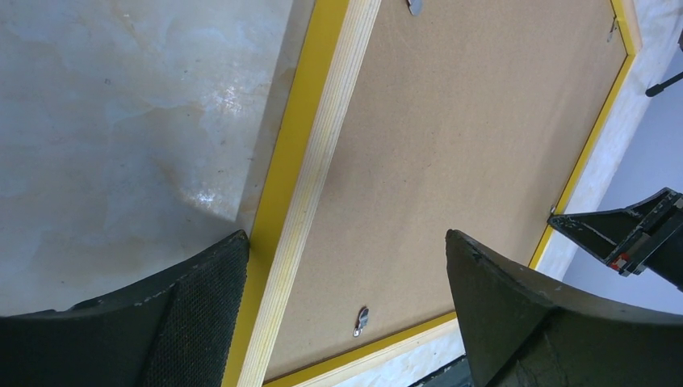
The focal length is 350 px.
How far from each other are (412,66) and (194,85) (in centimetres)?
10.7

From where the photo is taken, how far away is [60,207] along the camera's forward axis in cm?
10.4

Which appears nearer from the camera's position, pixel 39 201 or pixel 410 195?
pixel 39 201

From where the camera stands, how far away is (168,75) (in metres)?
0.110

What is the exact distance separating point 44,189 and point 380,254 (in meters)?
0.168

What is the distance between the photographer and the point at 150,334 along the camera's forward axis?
7.5 cm

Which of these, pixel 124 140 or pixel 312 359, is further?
pixel 312 359

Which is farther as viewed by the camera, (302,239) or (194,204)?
(302,239)

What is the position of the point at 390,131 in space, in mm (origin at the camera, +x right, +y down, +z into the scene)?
(26, -33, 182)

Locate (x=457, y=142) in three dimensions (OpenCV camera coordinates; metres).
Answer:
(0.078, -0.034, 0.232)

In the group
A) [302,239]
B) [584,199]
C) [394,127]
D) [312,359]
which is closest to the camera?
[302,239]

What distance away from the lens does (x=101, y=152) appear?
0.346ft

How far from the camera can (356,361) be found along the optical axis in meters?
0.240

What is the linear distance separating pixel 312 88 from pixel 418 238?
147 millimetres

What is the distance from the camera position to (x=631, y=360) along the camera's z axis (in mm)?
53

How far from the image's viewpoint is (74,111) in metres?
0.098

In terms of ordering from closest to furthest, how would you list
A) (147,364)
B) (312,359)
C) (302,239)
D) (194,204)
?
1. (147,364)
2. (194,204)
3. (302,239)
4. (312,359)

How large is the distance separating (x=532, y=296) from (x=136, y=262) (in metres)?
0.126

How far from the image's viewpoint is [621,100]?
0.499 m

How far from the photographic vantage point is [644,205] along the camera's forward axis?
366 millimetres

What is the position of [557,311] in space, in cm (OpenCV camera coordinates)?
(4.4, 2.4, 6.9)
